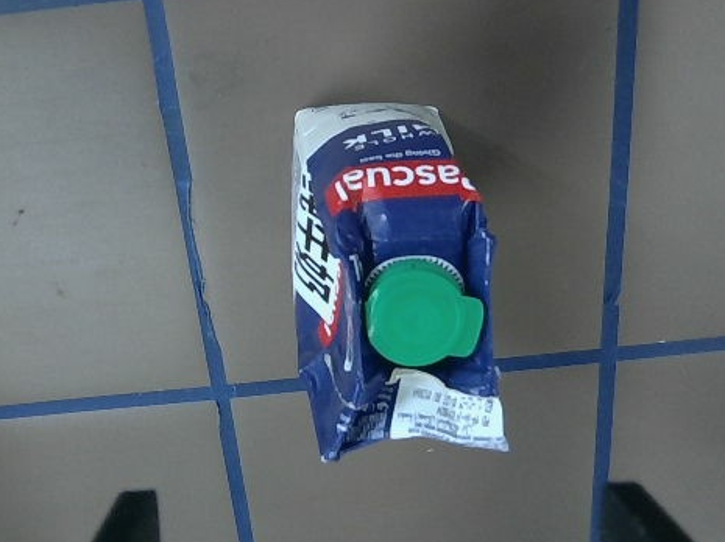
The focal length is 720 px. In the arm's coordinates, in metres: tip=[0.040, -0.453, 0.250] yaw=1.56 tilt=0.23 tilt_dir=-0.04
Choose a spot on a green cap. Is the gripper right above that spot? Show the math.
Green cap: pixel (423, 320)
Spot straight below the gripper: (363, 371)
Error right in the image ≈ 0.019 m
Error up in the image ≈ 0.015 m
Image right, in the arm's axes = (cos(yaw), sin(yaw)) = (cos(1.56), sin(1.56)) = (0.011, 1.000)
Image up, in the arm's axes = (-sin(yaw), cos(yaw)) = (-1.000, 0.011)
Move = error right · image right + error up · image up = 0.019 · (0.011, 1.000) + 0.015 · (-1.000, 0.011) = (-0.015, 0.019) m
Target = tip + move = (0.040, -0.453) + (-0.015, 0.019) = (0.025, -0.434) m
Length of the move = √((-0.015)² + 0.019²) = 0.024 m
Lined up (within 0.02 m)? 0.024 ≥ 0.02, so no
